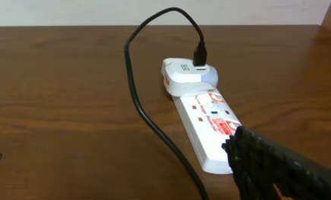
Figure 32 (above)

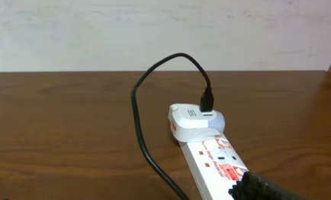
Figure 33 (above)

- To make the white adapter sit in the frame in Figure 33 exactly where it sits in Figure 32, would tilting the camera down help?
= yes
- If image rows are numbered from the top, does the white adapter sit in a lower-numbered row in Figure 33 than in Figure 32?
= no
